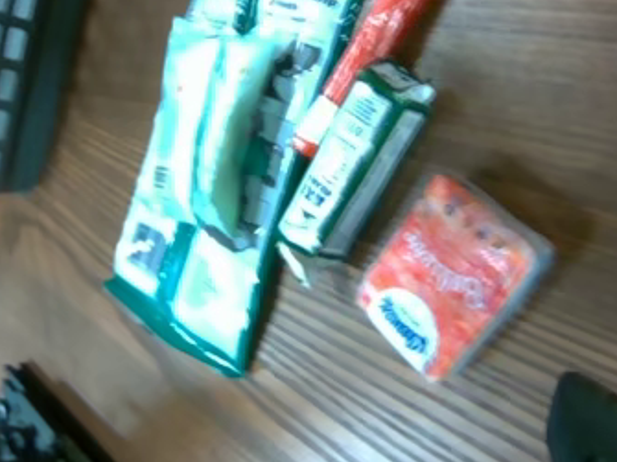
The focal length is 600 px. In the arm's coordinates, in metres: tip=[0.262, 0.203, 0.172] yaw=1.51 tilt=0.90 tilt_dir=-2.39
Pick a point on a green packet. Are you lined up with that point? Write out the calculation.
Green packet: at (382, 115)
Spot straight below the gripper: (590, 322)
Gap right in the image ≈ -0.075 m
Gap up in the image ≈ 0.090 m
Image right, in the arm's axes = (cos(yaw), sin(yaw)) = (cos(1.51), sin(1.51)) = (0.061, 0.998)
Image up, in the arm's axes = (-sin(yaw), cos(yaw)) = (-0.998, 0.061)
Move = gap right * image right + gap up * image up = -0.075 * (0.061, 0.998) + 0.090 * (-0.998, 0.061) = (-0.094, -0.069) m
New position = tip + move = (0.262, 0.203) + (-0.094, -0.069) = (0.168, 0.134) m
Length of the move = sqrt((-0.094)^2 + (-0.069)^2) = 0.117 m
Lined up (within 0.02 m)? 0.117 >= 0.02, so no
